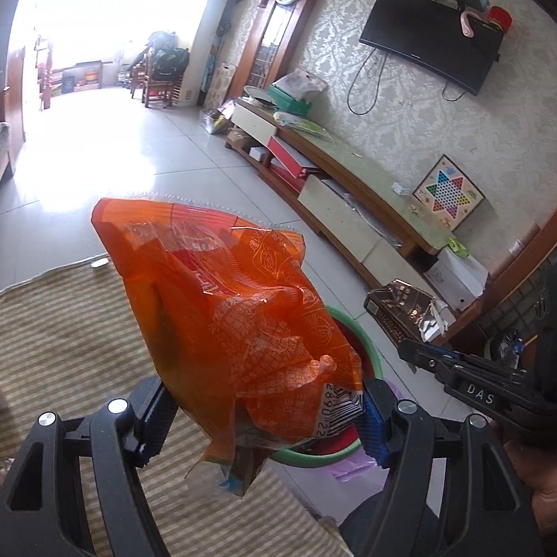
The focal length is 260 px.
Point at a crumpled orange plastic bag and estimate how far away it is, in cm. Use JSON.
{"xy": [238, 326], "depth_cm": 7.7}
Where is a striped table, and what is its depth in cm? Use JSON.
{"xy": [49, 326], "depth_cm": 24.4}
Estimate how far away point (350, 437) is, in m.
0.328
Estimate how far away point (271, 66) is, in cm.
150.7
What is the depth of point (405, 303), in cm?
22.2
